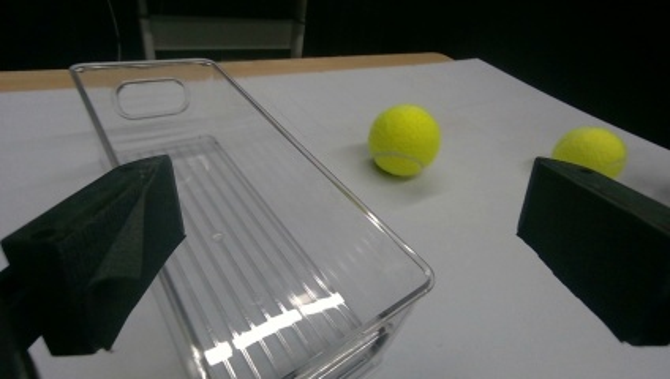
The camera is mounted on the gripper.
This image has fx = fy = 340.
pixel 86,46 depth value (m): 1.29
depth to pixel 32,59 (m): 1.25
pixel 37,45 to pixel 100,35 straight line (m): 0.21
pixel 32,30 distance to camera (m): 1.22
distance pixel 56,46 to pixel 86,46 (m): 0.09
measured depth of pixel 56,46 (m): 1.26
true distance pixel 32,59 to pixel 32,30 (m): 0.10
